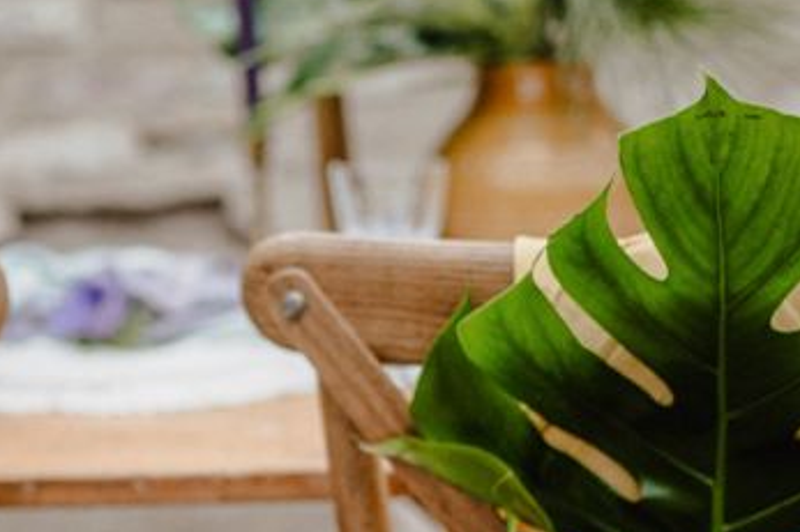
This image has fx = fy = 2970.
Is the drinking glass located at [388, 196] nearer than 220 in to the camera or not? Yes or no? yes
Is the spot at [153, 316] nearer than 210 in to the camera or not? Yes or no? yes
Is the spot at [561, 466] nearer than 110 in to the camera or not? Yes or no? yes
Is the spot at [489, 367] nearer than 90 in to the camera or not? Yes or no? yes
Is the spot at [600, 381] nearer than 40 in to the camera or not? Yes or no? no
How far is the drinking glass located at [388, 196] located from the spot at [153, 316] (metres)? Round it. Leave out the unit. 0.20
